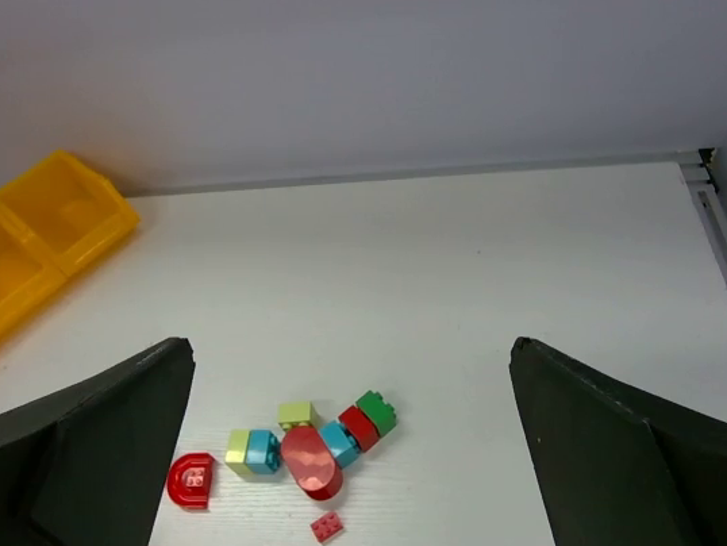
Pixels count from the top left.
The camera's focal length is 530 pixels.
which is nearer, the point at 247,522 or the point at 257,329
the point at 247,522
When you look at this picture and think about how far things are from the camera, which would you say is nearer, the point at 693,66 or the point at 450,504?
the point at 450,504
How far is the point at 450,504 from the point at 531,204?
roughly 36.2 cm
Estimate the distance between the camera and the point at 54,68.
roughly 64.5 cm
